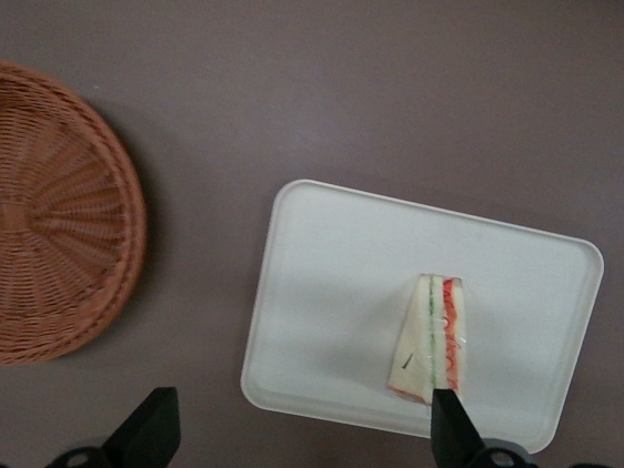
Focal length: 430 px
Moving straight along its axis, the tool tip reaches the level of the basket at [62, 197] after 30 centimeters.
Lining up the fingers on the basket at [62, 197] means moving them 28 centimeters to the left and 7 centimeters up.
